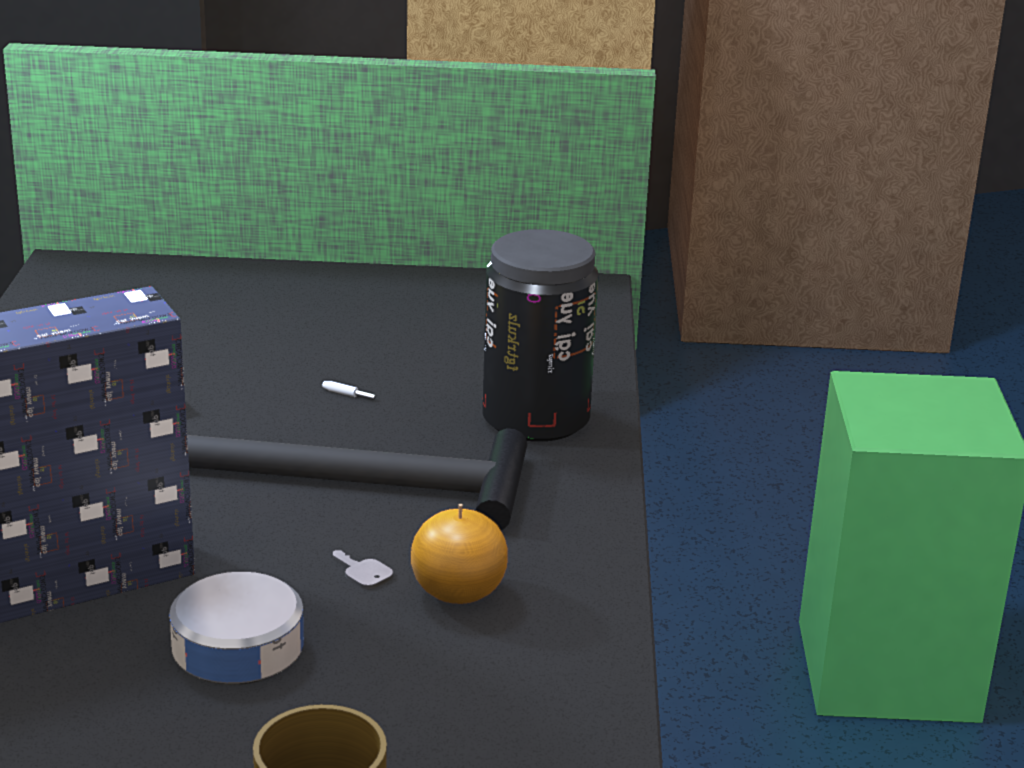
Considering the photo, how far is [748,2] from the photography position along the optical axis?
10.969 feet

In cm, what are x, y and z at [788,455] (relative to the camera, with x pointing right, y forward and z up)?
(50.2, 326.1, -13.0)

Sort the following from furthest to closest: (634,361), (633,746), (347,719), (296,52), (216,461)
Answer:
(296,52)
(634,361)
(216,461)
(633,746)
(347,719)

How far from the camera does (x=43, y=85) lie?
167.1 centimetres

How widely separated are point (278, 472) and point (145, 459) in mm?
185

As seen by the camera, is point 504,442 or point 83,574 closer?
point 83,574

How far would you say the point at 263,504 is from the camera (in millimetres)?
1335

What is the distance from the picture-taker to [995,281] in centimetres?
400.1

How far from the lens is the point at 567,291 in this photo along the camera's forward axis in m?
1.374

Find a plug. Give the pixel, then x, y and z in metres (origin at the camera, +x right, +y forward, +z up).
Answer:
(346, 390), at (-0.137, 1.490, -0.005)

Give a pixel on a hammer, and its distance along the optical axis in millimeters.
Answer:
[377, 467], 1350 millimeters

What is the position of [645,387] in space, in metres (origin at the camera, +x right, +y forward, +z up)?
(0.259, 3.484, -0.007)

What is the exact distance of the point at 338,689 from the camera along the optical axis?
1.137 m

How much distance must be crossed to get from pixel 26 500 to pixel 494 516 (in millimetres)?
335

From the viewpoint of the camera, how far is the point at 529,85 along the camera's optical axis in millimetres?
1656

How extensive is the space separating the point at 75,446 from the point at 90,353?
2.58 inches

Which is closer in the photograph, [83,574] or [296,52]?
[83,574]

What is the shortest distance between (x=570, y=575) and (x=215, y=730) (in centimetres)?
28.8

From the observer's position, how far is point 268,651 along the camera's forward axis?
44.52 inches
